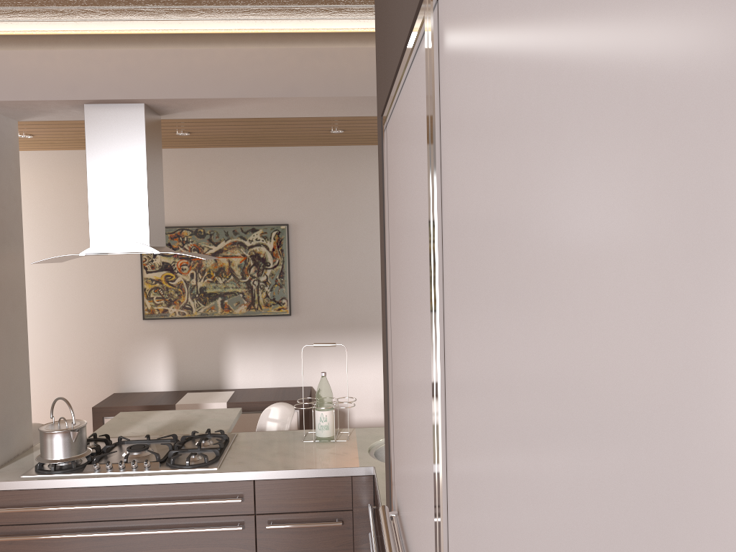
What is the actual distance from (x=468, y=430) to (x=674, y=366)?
0.32 m

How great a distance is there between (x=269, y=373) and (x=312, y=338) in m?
0.48

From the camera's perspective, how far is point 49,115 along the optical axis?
9.34 feet

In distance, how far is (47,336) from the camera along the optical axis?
18.0 ft

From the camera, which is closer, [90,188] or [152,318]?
[90,188]

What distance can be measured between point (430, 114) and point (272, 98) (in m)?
2.15

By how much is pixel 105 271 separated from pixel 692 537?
5.82 metres

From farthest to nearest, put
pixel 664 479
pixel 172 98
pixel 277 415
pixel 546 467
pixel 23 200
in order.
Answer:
1. pixel 23 200
2. pixel 277 415
3. pixel 172 98
4. pixel 546 467
5. pixel 664 479

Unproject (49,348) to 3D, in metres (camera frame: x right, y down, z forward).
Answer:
(-2.75, 0.62, 5.50)

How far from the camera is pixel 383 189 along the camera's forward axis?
121 centimetres

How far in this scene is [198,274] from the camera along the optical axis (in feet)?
18.1

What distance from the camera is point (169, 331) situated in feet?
18.2

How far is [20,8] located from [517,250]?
2565 mm

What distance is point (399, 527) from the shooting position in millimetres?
1135

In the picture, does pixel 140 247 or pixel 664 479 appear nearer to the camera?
pixel 664 479

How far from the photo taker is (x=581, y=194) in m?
0.25

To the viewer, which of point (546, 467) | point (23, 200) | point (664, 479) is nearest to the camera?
point (664, 479)

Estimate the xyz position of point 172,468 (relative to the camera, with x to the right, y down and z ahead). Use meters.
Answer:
(-0.81, 0.80, 2.64)

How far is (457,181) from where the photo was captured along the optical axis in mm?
510

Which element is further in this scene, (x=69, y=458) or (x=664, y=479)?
(x=69, y=458)

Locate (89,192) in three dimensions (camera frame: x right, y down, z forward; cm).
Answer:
(-117, -35, 267)

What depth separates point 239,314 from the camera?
5555 millimetres

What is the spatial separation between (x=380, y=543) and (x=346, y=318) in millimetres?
3394
